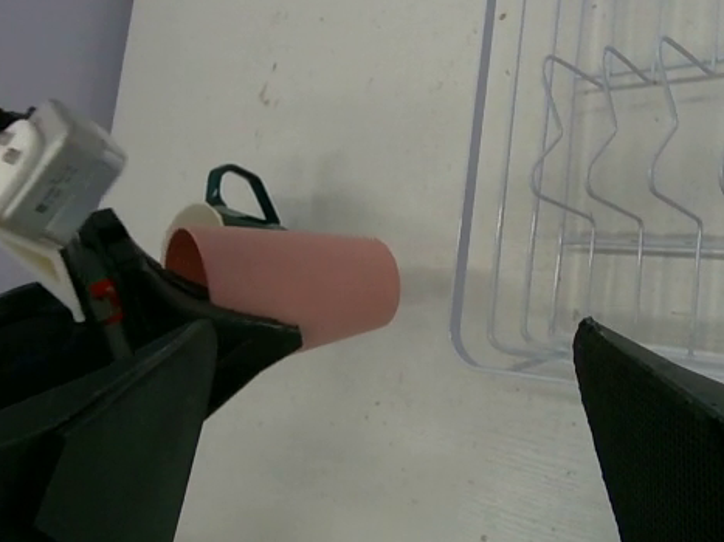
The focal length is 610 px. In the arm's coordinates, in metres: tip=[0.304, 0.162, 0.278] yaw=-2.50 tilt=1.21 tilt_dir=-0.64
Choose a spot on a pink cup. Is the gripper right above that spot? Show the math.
Pink cup: pixel (329, 285)
Going straight down, the gripper lands at: (667, 357)
Offset right in the image: about -0.149 m
Offset up in the image: about 0.041 m
Image right, in the arm's axes = (cos(yaw), sin(yaw)) = (cos(-2.50), sin(-2.50)) = (-0.801, -0.598)
Image up, in the arm's axes = (-sin(yaw), cos(yaw)) = (0.598, -0.801)
Move = offset right * image right + offset up * image up = -0.149 * (-0.801, -0.598) + 0.041 * (0.598, -0.801) = (0.144, 0.056) m
Target = tip + move = (0.304, 0.162) + (0.144, 0.056) = (0.448, 0.218) m
Length of the move = sqrt(0.144^2 + 0.056^2) = 0.155 m
Lined up (within 0.02 m)? 0.155 >= 0.02, so no
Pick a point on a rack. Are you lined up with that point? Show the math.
Rack: pixel (673, 178)
Going straight down, the gripper lands at: (667, 357)
Offset right in the image: about 0.015 m
Offset up in the image: about 0.106 m
Image right, in the arm's axes = (cos(yaw), sin(yaw)) = (cos(-2.50), sin(-2.50)) = (-0.801, -0.598)
Image up, in the arm's axes = (-sin(yaw), cos(yaw)) = (0.598, -0.801)
Move = offset right * image right + offset up * image up = 0.015 * (-0.801, -0.598) + 0.106 * (0.598, -0.801) = (0.051, -0.094) m
Target = tip + move = (0.304, 0.162) + (0.051, -0.094) = (0.355, 0.068) m
Length of the move = sqrt(0.051^2 + (-0.094)^2) = 0.107 m
Lined up (within 0.02 m)? 0.107 >= 0.02, so no
